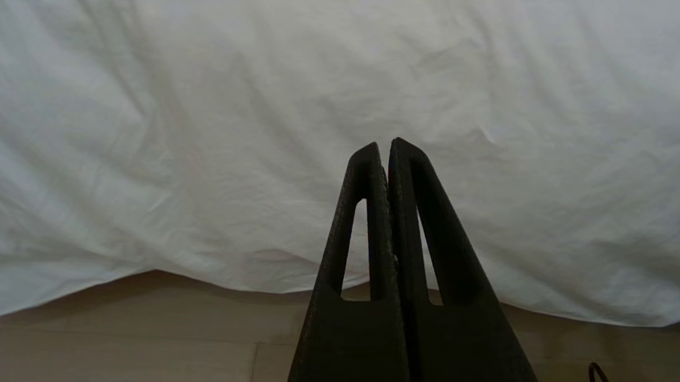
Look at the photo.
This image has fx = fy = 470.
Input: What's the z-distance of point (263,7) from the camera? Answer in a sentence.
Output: That's 383mm.
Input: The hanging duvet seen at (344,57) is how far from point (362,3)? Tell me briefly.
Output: ~47mm
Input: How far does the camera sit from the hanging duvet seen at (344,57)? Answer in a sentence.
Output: I'd estimate 385mm.
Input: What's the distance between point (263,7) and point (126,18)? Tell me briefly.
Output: 116mm or so.
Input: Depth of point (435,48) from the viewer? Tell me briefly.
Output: Around 385mm.
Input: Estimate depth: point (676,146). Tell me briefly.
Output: Maybe 387mm.
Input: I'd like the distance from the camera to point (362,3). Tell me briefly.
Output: About 385mm.
